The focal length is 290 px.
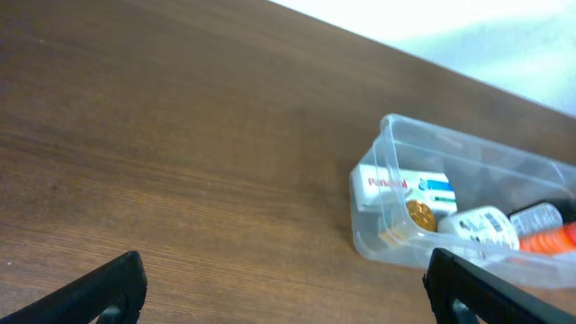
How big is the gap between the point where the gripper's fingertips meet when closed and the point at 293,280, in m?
0.203

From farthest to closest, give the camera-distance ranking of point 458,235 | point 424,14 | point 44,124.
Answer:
point 424,14 > point 458,235 > point 44,124

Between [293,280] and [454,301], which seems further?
[293,280]

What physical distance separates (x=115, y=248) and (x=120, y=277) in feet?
0.652

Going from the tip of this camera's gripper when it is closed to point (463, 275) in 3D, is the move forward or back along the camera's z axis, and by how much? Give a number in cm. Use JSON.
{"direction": "back", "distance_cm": 1.9}

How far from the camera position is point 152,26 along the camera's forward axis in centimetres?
41.1

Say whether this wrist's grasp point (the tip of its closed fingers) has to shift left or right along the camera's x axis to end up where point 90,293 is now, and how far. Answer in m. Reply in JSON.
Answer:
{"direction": "left", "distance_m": 0.047}

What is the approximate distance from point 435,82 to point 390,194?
41.2cm

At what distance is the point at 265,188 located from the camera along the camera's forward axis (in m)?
0.327

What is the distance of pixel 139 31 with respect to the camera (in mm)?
399

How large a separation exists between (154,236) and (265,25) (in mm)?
389

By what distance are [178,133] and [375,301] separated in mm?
277

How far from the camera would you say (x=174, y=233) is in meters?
0.271

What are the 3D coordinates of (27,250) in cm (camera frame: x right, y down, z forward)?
(-20.6, 7.0, 22.9)

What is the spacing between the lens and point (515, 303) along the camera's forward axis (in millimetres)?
61

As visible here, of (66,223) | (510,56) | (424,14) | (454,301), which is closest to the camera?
(454,301)

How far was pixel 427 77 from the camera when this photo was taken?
57.3cm

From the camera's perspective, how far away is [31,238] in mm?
234

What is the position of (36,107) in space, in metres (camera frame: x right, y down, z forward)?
(-0.257, -0.056, 0.295)

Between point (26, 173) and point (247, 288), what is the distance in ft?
0.731

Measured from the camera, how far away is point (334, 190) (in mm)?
356

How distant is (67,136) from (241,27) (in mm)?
306

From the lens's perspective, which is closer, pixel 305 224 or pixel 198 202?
pixel 198 202

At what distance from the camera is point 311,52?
0.497 m

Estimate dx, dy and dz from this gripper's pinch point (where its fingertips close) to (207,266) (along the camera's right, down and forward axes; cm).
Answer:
(-7.3, 6.1, 16.9)

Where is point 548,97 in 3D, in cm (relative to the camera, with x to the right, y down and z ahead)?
(59.0, -14.8, 65.6)
